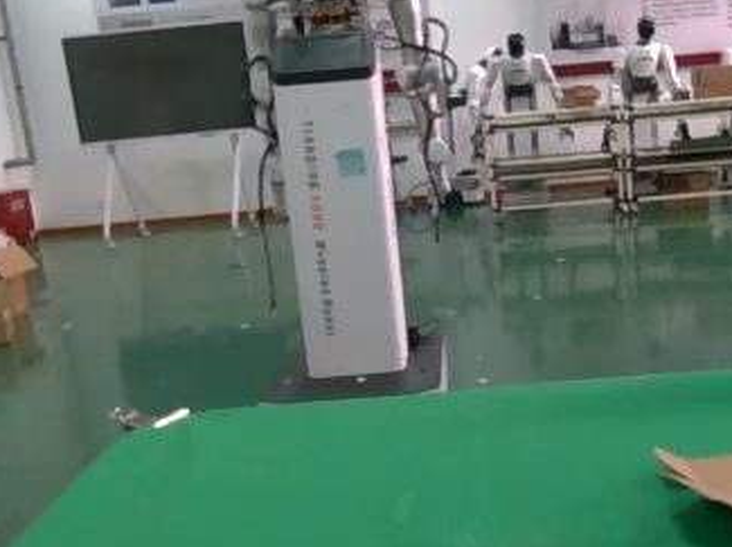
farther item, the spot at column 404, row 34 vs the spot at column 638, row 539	the spot at column 404, row 34
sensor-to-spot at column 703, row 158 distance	19 ft
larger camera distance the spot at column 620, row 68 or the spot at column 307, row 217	the spot at column 620, row 68
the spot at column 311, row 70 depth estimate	9 ft
